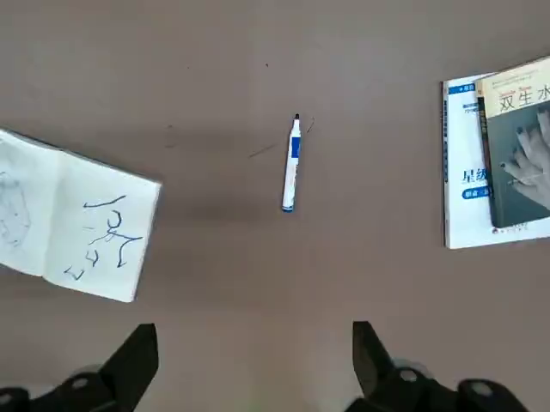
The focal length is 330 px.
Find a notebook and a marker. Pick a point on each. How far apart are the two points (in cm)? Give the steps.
Notebook: at (77, 227), depth ≈ 49.8 cm
Marker: at (290, 167), depth ≈ 46.1 cm
Difference across the image ≈ 33.0 cm
Depth difference = 49.8 - 46.1 = 3.7 cm
Straight-line distance = √(difference across the image² + depth difference²) = √(33.0² + 3.7²) = 33.2 cm
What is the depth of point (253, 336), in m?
0.56
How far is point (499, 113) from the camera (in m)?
0.42
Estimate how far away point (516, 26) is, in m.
0.41
